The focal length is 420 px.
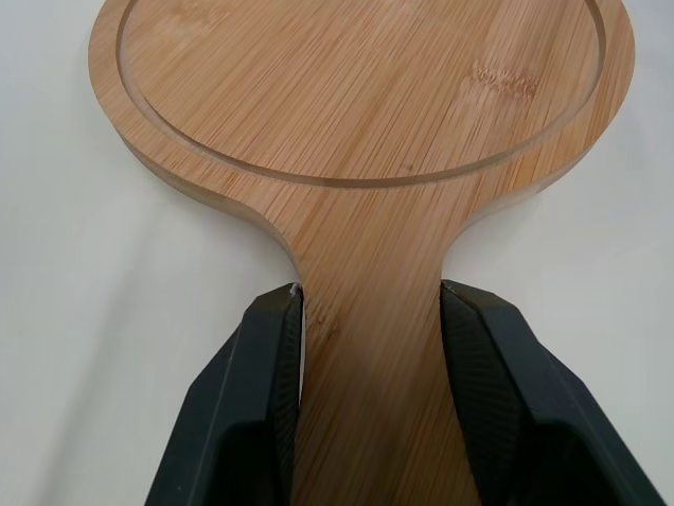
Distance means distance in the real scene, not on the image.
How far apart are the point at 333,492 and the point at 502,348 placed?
0.043m

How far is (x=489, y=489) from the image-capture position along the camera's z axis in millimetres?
67

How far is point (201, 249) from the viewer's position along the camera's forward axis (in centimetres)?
13.9

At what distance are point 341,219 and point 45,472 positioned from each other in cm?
10.1

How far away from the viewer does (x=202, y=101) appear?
0.128 metres

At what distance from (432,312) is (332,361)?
2.5 cm

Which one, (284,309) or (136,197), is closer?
(284,309)

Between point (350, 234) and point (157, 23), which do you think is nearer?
point (350, 234)

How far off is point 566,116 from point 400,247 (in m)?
0.071

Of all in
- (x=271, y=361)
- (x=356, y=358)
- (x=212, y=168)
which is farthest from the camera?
(x=212, y=168)

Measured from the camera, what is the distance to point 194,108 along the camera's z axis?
12.7cm

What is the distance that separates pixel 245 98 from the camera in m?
0.128

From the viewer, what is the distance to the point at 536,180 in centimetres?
11.4

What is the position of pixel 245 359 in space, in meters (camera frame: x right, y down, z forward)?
(-0.014, 0.017, 0.066)

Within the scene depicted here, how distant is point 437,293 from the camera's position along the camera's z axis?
9.6 cm

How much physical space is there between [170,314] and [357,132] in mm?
79

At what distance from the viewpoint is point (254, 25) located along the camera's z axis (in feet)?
0.472

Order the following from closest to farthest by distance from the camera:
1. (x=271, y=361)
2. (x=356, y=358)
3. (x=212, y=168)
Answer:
(x=271, y=361) < (x=356, y=358) < (x=212, y=168)

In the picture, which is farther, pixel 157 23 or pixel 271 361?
pixel 157 23

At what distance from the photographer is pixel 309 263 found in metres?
0.100

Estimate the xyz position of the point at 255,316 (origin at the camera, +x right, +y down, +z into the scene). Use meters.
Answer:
(-0.014, 0.011, 0.073)

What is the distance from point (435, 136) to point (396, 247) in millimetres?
39

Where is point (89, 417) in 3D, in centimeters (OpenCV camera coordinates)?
(-6.8, 4.5, 11.4)
